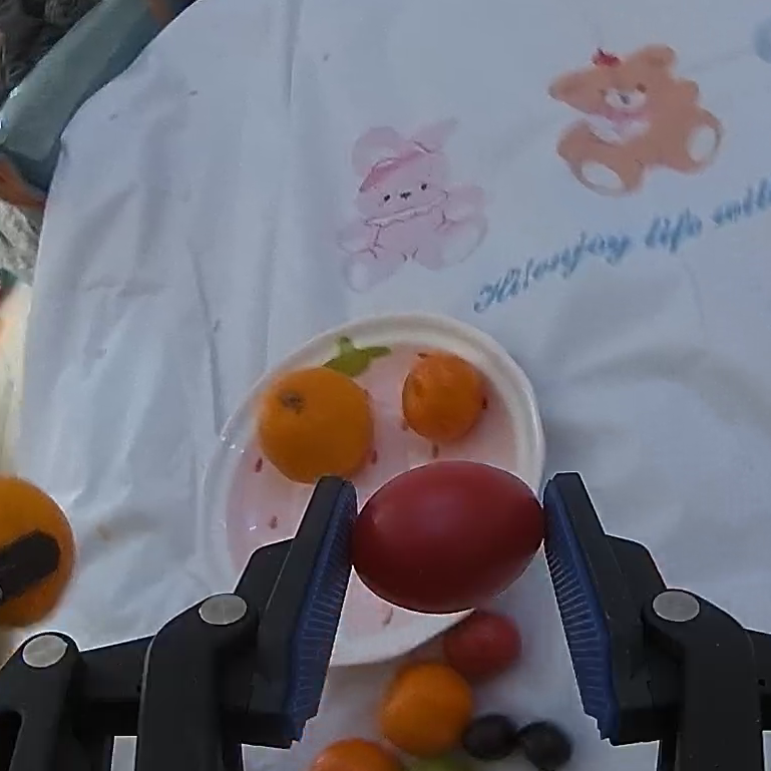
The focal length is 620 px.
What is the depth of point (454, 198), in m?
0.410
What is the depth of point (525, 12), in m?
0.483
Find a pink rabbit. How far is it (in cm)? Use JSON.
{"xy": [426, 219], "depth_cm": 41.4}
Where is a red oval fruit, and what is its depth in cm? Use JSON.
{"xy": [443, 535], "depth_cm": 10.7}
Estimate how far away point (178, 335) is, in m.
0.441
